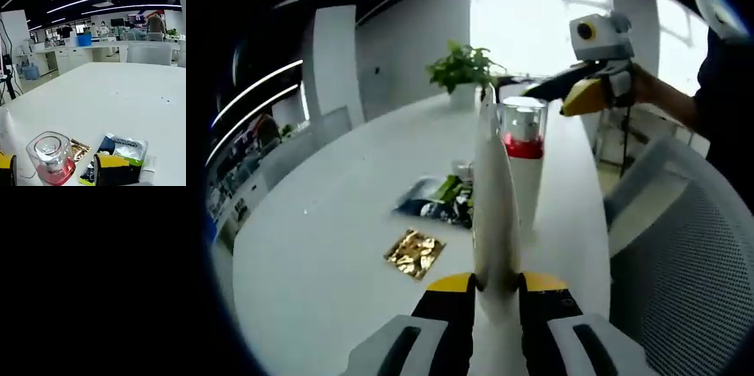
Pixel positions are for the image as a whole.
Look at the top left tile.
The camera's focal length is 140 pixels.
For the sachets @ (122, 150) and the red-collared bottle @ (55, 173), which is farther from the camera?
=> the sachets
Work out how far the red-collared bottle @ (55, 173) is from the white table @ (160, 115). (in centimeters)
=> 39.4 centimeters
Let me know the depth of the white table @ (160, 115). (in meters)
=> 0.413 meters
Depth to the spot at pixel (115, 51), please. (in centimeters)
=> 526.5 centimeters
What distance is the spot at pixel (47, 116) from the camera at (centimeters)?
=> 47.0 centimeters
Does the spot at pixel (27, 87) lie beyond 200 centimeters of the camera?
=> yes
